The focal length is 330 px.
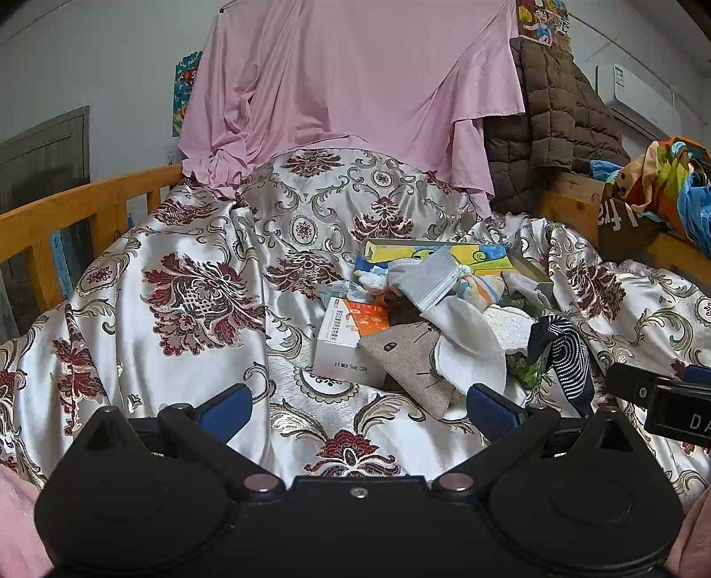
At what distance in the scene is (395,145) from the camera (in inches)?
45.45

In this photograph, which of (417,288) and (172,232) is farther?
(172,232)

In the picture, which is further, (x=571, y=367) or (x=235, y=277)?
(x=235, y=277)

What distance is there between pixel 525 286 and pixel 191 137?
123.3cm

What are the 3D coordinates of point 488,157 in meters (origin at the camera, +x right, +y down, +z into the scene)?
(0.434, -0.501, 0.977)

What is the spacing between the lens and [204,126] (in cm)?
103.5

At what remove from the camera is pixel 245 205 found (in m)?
0.75

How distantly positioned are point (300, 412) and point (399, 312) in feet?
0.62

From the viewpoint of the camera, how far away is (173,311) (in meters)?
0.30

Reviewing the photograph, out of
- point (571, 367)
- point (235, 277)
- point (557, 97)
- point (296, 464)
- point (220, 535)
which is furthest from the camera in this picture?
point (557, 97)

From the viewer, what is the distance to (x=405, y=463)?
0.24 m

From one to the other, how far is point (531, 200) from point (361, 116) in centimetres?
68.4

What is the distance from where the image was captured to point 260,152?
107.9 cm

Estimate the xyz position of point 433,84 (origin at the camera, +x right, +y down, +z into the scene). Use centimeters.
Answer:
(29.7, -88.7, 108.6)

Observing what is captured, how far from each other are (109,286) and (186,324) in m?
0.13

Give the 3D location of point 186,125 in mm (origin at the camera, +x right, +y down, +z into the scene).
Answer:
(-667, -698, 1015)

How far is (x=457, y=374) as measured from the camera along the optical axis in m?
0.31

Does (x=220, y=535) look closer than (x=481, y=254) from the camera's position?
Yes

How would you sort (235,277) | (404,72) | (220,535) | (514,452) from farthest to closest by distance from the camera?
(404,72)
(235,277)
(514,452)
(220,535)

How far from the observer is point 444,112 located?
3.541 feet

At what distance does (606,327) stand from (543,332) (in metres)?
0.26

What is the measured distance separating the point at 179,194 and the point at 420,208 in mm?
597

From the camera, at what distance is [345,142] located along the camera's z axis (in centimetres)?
95.6
